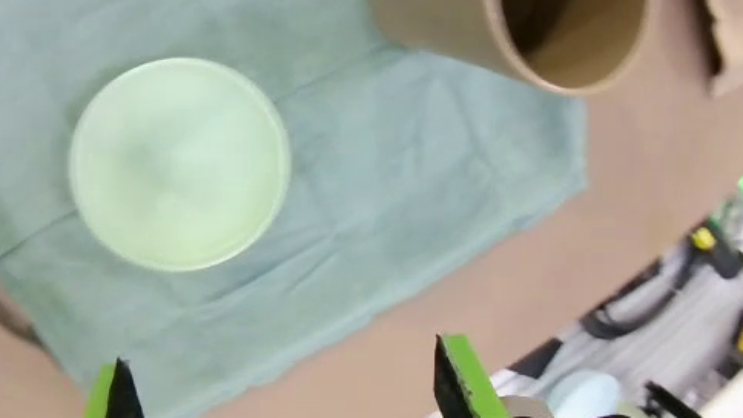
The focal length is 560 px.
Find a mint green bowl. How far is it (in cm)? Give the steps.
Position in the image: (180, 154)
Edges: (69, 165), (289, 165)
Size in pixels = 289 − 69 = 220 px
Real size ≈ 12.2 cm
Distance from the camera = focal length × real size ÷ size in pixels = 560 × 12.2 ÷ 220 = 31.1 cm
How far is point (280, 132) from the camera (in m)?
0.307
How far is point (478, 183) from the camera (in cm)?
38.0
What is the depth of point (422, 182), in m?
0.376
